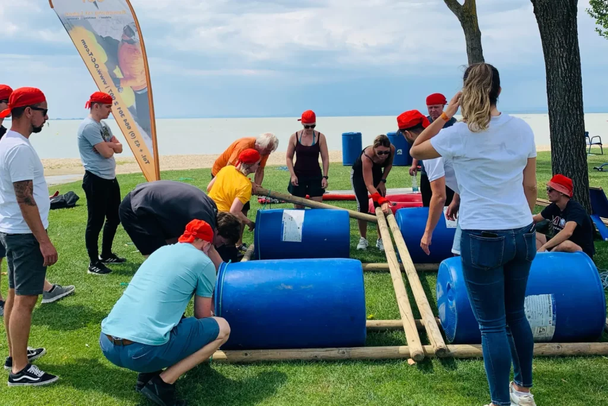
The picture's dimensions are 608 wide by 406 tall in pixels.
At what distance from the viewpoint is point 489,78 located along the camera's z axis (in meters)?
2.68

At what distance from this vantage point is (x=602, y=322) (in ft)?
13.0

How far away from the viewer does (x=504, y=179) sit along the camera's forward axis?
275cm

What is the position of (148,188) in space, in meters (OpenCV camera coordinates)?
(-1.40, -0.13, 4.68)

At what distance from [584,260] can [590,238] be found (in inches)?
48.1

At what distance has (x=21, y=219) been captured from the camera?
3721 mm

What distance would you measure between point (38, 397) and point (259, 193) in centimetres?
362

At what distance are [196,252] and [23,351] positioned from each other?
4.97 feet

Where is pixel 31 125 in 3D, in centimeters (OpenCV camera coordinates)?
(-195, -56, 374)

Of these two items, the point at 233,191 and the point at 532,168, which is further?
the point at 233,191

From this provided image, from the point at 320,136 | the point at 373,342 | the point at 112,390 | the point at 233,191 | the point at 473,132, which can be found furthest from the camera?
the point at 320,136

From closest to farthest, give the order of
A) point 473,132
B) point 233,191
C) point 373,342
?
point 473,132
point 373,342
point 233,191

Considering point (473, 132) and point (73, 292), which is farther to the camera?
point (73, 292)

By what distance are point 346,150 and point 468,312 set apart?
1499 centimetres

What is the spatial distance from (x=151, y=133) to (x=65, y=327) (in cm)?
526

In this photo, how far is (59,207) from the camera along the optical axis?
11.5 m

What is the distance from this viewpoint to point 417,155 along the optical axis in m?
2.95

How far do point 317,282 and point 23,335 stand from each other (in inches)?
84.1

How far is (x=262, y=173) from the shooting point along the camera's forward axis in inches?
292

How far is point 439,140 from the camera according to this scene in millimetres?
2795

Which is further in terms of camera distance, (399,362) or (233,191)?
(233,191)

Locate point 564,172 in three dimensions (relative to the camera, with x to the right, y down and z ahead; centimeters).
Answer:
(363, -43, 726)

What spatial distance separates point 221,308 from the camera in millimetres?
3945
